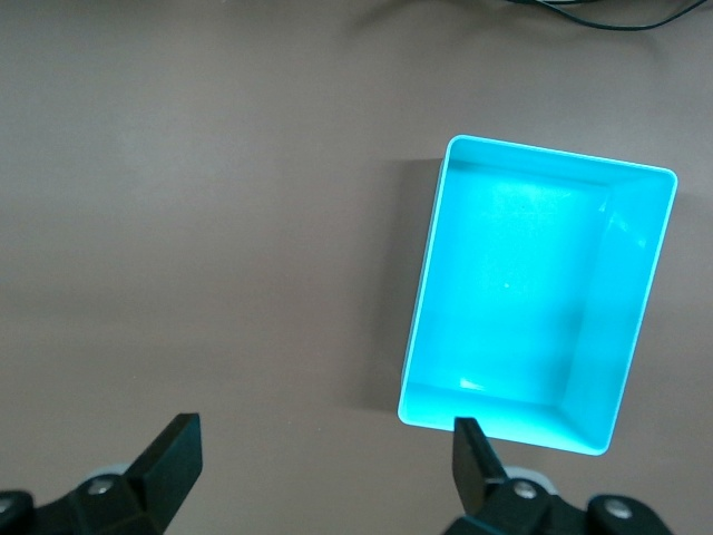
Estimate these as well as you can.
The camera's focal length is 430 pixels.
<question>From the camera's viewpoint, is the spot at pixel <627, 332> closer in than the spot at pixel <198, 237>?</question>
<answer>Yes.</answer>
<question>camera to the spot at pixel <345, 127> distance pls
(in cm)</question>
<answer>54.4cm.</answer>
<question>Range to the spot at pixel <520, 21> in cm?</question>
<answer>52.0cm.</answer>
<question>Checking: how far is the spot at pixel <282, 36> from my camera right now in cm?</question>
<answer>53.2cm.</answer>
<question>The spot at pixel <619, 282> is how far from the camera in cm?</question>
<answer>50.2cm.</answer>
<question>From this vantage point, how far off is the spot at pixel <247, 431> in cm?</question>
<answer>60.2cm.</answer>
